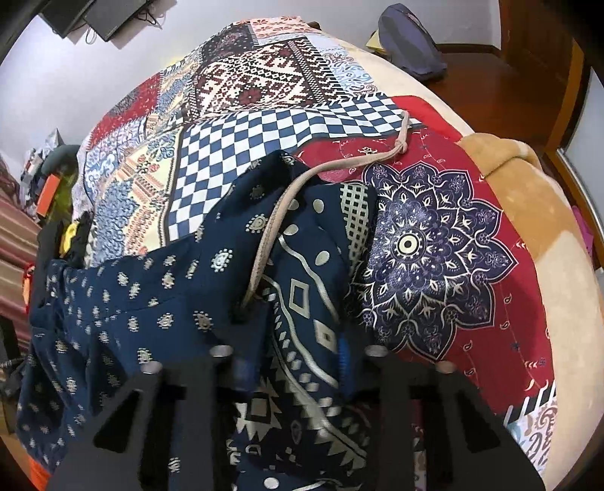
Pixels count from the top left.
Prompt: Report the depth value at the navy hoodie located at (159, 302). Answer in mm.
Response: 116

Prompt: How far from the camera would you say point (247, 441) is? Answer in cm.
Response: 8.2

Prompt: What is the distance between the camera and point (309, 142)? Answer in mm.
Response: 170

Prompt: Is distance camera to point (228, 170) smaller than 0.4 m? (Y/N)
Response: Y.

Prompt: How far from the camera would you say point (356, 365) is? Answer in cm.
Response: 7.1

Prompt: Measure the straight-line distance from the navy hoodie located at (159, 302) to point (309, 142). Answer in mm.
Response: 156

